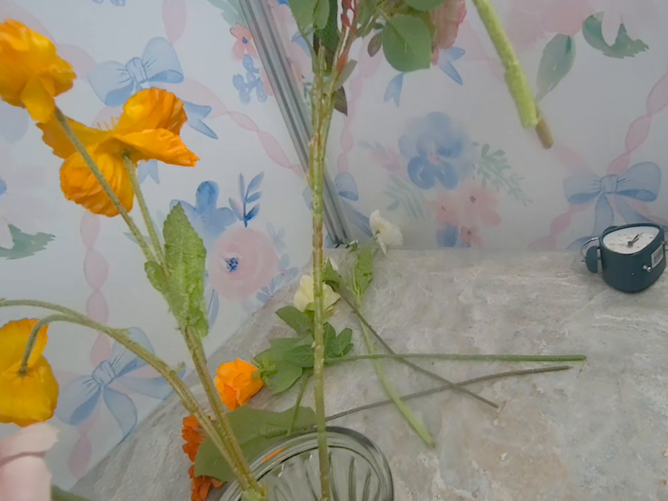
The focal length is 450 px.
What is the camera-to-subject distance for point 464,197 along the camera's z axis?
2.631 feet

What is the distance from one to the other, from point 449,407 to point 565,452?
0.455 feet

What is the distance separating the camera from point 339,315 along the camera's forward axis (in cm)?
74.1

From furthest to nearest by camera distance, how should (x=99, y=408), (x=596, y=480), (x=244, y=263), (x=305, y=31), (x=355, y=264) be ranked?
(x=244, y=263), (x=355, y=264), (x=99, y=408), (x=596, y=480), (x=305, y=31)

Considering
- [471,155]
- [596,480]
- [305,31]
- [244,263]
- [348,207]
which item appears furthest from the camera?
[348,207]

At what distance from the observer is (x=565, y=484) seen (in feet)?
1.204

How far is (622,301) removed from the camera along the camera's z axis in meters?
0.521

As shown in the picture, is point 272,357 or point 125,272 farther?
point 125,272

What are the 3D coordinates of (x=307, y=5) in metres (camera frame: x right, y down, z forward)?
(-0.011, -0.132, 0.283)

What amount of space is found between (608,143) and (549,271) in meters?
0.197

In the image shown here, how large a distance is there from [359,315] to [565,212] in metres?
0.378

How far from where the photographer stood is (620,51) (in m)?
0.550

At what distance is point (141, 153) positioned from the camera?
0.897 ft

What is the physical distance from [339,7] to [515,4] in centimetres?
44.2

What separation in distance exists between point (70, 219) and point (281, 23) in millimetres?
451

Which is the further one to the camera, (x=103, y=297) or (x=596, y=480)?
(x=103, y=297)

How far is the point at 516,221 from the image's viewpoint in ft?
2.495

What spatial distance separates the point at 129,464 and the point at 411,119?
2.085 feet

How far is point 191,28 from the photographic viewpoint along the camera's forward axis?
2.599 ft

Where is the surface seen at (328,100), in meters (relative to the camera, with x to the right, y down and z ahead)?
(0.000, -0.080, 0.273)

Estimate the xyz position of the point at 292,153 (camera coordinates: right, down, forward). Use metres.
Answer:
(-0.070, -0.176, 0.940)

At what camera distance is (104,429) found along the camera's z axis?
0.699 metres
